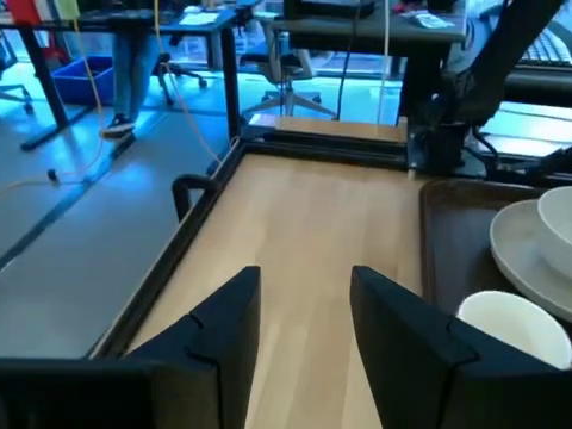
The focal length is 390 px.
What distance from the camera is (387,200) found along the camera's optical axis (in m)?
0.637

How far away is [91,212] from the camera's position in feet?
6.394

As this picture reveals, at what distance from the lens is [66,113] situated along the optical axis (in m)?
2.764

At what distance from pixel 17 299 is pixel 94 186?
2.684 ft

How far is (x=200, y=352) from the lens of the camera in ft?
0.196

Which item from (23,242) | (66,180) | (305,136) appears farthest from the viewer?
(66,180)

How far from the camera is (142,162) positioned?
2.339 m

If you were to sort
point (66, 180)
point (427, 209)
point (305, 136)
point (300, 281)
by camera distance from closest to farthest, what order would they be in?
point (300, 281) < point (427, 209) < point (305, 136) < point (66, 180)

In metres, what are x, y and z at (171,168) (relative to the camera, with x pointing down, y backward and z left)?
(-0.276, -2.280, 0.694)

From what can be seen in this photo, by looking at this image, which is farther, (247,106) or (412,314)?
(247,106)

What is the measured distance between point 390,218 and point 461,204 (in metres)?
0.120

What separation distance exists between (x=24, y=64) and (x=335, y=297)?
3854 millimetres

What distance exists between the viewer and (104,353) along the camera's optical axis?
0.399 meters

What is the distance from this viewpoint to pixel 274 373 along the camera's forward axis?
1.315ft

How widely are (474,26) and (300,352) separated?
0.805 metres

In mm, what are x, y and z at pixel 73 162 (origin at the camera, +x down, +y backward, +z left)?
(-326, -2328, 1338)

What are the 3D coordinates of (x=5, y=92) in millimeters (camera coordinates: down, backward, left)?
(-990, -2946, 2270)

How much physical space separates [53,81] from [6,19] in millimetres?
760

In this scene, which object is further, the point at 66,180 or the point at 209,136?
the point at 209,136

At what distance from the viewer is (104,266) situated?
165.5 centimetres

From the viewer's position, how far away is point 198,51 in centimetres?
327.2

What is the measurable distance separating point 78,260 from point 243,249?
144.6 cm
